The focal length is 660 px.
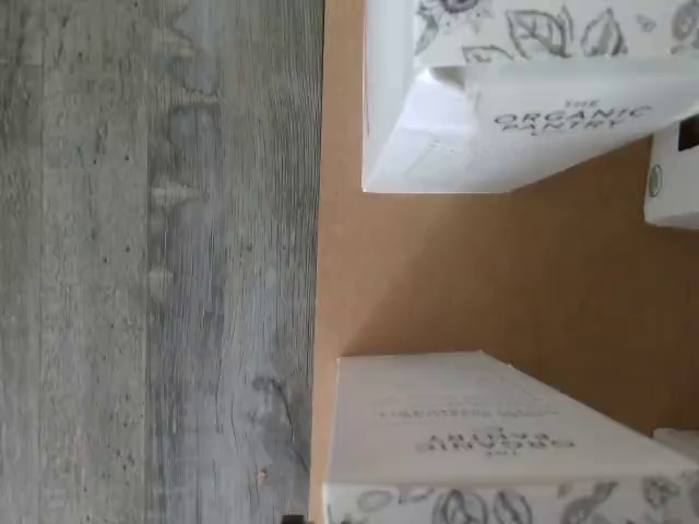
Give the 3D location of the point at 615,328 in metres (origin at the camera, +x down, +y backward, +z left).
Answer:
(0.024, -0.293, -0.113)

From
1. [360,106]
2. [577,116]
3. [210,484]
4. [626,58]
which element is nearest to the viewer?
[626,58]

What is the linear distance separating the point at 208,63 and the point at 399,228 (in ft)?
0.497

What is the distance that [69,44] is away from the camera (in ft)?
1.157

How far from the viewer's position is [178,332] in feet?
1.175

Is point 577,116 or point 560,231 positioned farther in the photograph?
point 560,231

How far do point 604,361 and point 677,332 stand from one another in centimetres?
3.4

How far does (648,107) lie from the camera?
12.6 centimetres

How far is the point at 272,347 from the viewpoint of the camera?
0.362 m

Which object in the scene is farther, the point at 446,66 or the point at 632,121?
the point at 632,121

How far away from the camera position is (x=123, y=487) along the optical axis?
357 mm

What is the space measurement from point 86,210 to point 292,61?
0.447 feet

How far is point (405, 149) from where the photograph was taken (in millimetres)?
178

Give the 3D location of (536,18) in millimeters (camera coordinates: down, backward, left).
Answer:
(-42, -108, -29)

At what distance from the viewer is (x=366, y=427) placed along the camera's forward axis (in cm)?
14.8

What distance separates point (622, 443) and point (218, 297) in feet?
0.872

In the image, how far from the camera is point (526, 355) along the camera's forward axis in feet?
0.962

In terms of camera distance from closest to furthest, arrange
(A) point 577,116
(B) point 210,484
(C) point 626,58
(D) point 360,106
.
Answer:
1. (C) point 626,58
2. (A) point 577,116
3. (D) point 360,106
4. (B) point 210,484

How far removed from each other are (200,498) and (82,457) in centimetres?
6.6

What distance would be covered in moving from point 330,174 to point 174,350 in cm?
13.9

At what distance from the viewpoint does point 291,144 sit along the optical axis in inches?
14.23

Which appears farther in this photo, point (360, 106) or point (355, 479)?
point (360, 106)

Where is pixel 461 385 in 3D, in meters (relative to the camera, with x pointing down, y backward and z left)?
(0.033, -0.194, -0.030)
